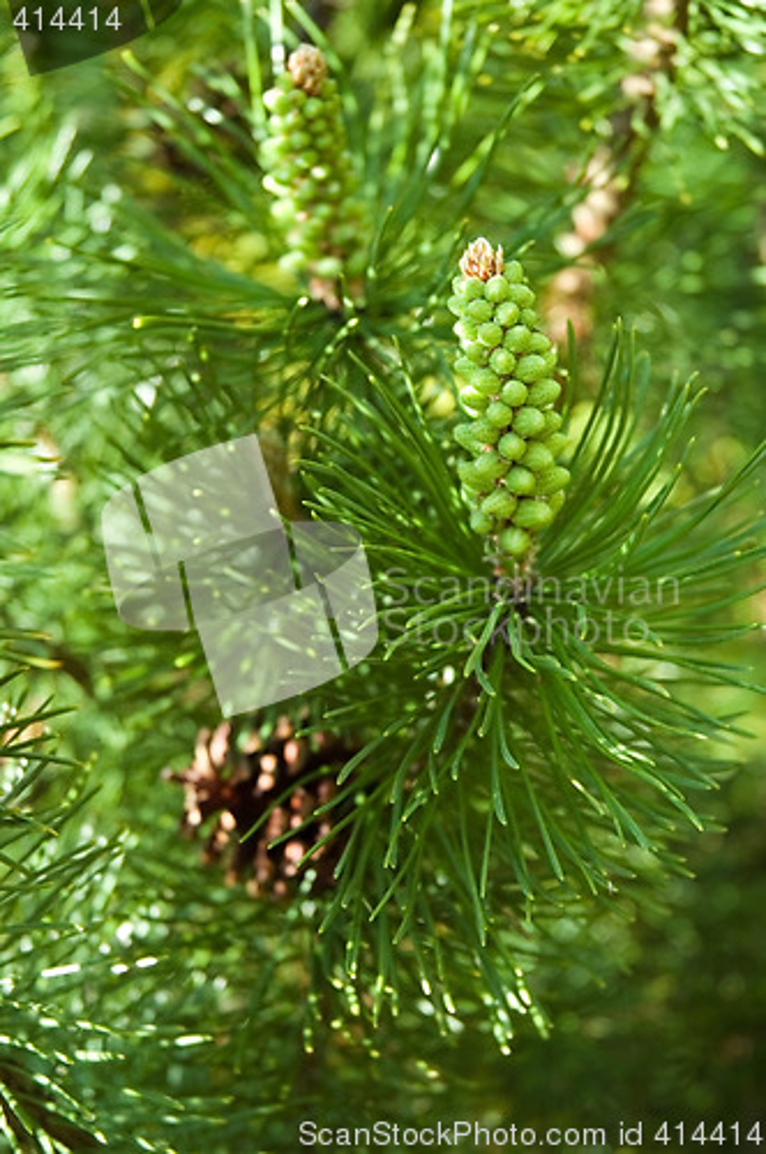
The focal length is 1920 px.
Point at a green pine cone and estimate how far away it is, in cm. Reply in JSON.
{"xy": [506, 402], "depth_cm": 31.7}
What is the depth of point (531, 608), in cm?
34.5
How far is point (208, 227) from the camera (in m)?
0.45
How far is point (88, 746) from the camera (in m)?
0.41
